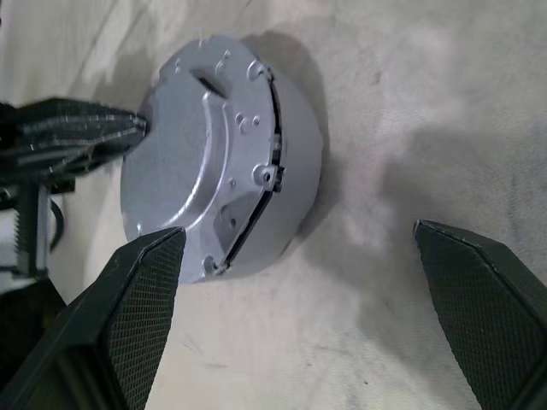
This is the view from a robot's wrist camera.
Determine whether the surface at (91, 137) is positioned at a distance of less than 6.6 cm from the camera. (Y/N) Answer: N
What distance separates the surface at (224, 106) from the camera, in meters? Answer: It's 0.110 m away.
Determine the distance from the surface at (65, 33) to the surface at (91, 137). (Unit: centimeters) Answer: They're about 21.8 cm apart.
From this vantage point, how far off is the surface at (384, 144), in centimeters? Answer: 10.8 cm from the camera.
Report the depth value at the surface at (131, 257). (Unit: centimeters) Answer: Maybe 7.3 cm.
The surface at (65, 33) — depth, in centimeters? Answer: About 28.6 cm.
